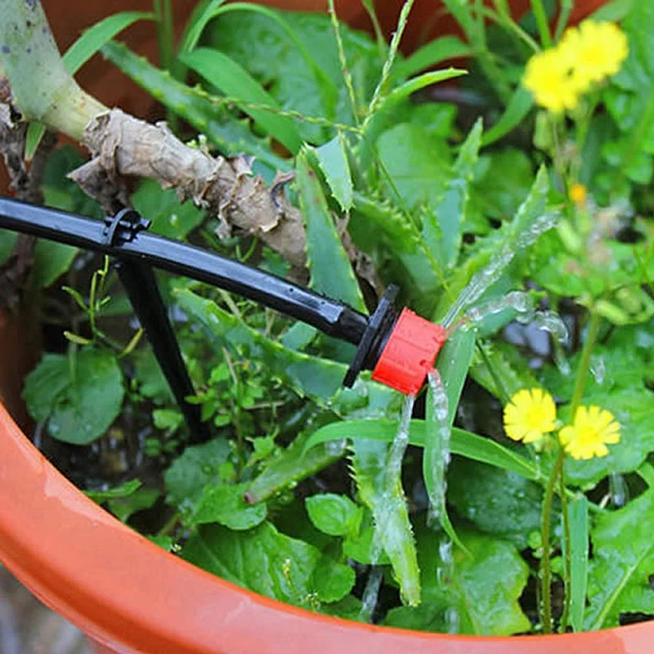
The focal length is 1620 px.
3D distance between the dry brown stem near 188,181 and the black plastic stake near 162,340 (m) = 0.04
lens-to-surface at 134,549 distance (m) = 0.32
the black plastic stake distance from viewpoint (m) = 0.38
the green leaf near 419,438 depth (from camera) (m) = 0.35
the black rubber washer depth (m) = 0.34
